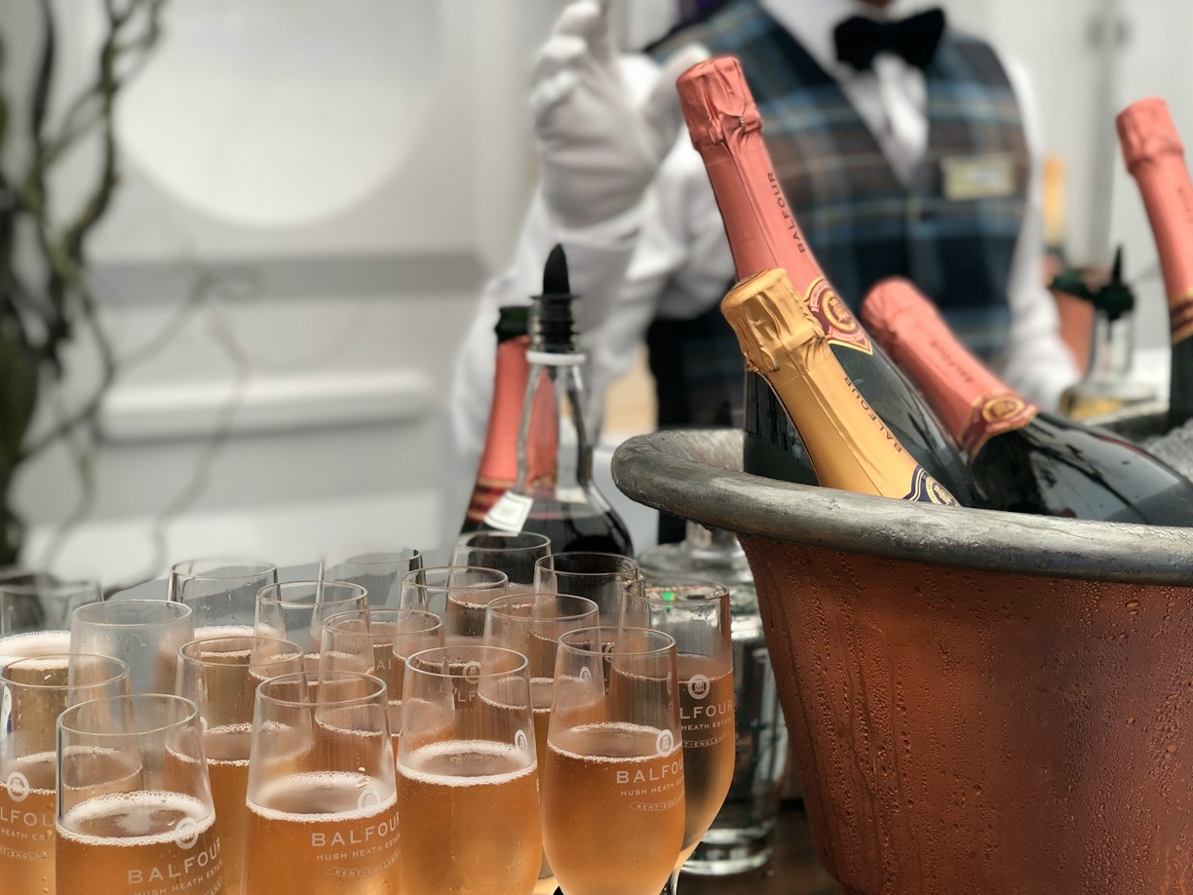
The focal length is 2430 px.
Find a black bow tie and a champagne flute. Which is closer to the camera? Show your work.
Black bow tie: at (889, 39), depth ≈ 228.9 cm
Champagne flute: at (699, 802), depth ≈ 102.5 cm
Comparison: 102.5 < 228.9
Closer to the camera: champagne flute
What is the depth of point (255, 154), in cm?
293.5
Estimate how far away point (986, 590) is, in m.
0.967
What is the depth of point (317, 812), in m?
0.868
